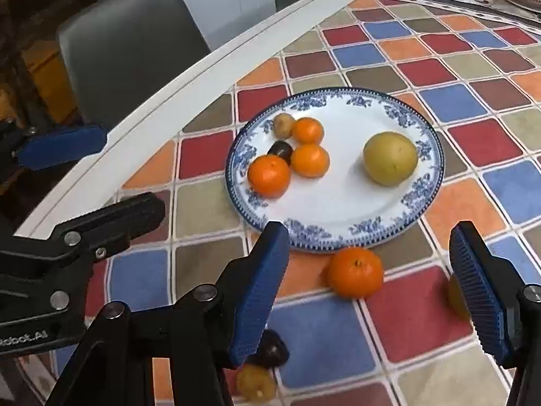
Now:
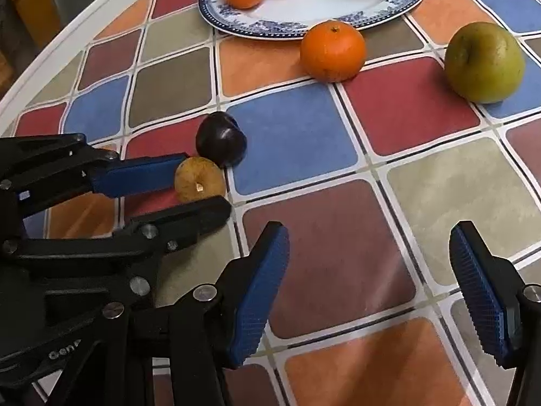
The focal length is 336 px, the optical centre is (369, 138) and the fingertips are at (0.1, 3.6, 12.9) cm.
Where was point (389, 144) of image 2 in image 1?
[400, 353]
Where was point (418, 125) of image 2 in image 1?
[424, 336]
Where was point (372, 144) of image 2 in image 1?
[387, 353]
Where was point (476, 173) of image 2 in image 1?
[465, 373]
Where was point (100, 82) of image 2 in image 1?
[138, 248]
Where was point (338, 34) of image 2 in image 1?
[362, 267]
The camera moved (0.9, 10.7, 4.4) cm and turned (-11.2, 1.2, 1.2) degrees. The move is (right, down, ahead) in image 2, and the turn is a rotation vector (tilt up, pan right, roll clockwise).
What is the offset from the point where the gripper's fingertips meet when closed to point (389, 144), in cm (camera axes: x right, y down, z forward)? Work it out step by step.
Same point in image 1: (400, 353)
Lens distortion: too large to triangulate
Estimated depth ~ 18.3 cm
Right of the camera = (x - centre x) * depth / focal length = (389 - 369) * 18.3 / 336 = 1.1 cm
Down from the camera = (y - centre y) * depth / focal length = (144 - 138) * 18.3 / 336 = 0.3 cm
Offset = (right, down, depth) - fingertips = (1.1, 0.3, 18.3) - (0.1, 3.6, 12.9) = (1.0, -3.3, 5.4) cm
Between the fingers? no
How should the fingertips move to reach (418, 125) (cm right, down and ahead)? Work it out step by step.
Same point in image 1: (424, 336)
Lens distortion: too large to triangulate
Estimated depth ~ 19.1 cm
Right of the camera = (x - centre x) * depth / focal length = (418 - 369) * 19.1 / 336 = 2.8 cm
Down from the camera = (y - centre y) * depth / focal length = (125 - 138) * 19.1 / 336 = -0.7 cm
Offset = (right, down, depth) - fingertips = (2.8, -0.7, 19.1) - (0.1, 3.6, 12.9) = (2.7, -4.3, 6.2) cm
Between the fingers? no
